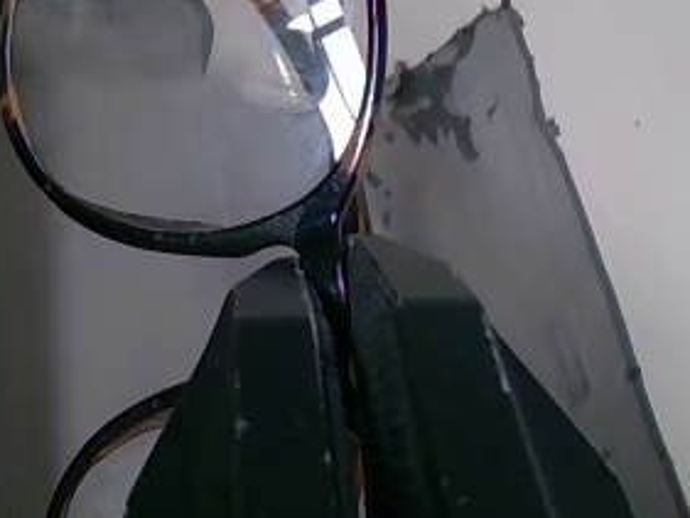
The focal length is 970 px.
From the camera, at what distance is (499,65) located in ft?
0.684

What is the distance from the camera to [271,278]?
0.088 m

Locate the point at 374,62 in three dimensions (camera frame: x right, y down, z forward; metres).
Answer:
(0.003, -0.022, 0.111)

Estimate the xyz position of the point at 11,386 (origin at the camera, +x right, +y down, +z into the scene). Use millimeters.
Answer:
(-55, 21, 156)

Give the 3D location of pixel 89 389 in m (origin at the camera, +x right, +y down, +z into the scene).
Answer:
(-0.043, 0.022, 0.161)

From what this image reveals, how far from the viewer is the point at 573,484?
2.66 inches

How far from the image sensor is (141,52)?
13.7 cm

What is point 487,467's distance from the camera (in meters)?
0.066

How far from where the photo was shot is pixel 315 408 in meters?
0.070

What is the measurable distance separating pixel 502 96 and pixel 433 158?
0.062 ft

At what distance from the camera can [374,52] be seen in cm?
11.1

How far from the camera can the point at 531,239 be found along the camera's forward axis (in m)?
0.190

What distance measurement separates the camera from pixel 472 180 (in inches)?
7.86
